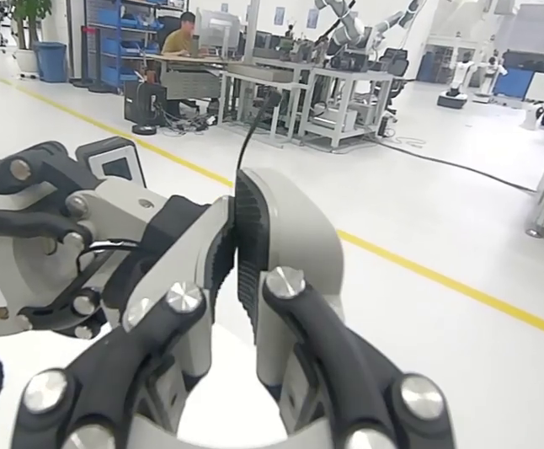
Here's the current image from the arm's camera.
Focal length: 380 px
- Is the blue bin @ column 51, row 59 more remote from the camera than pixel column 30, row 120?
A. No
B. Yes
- B
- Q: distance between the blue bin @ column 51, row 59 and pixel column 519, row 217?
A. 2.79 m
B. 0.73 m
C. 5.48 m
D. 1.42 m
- C
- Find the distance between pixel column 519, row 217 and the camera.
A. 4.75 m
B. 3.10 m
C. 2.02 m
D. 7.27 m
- B
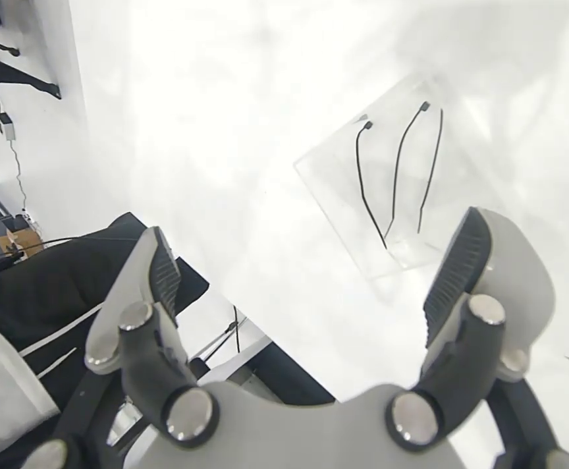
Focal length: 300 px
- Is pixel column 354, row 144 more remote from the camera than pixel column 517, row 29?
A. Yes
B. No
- A
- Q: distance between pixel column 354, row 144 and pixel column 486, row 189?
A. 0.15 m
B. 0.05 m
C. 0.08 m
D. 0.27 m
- C
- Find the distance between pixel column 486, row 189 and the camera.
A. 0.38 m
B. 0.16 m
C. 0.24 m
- B
